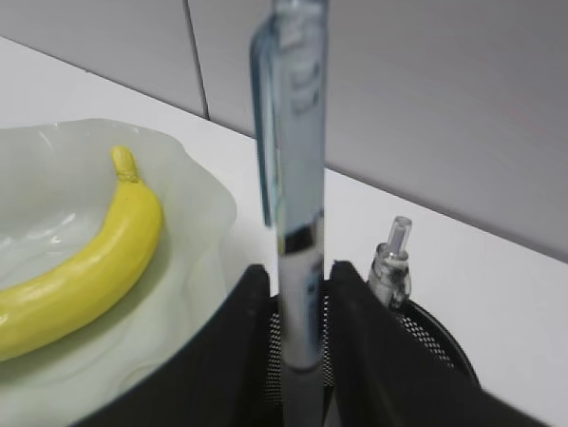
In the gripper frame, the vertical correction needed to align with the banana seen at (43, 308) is 63 millimeters down.
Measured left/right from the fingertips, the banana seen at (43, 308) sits 120 millimeters to the left.
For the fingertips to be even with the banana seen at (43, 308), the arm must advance 84 millimeters.
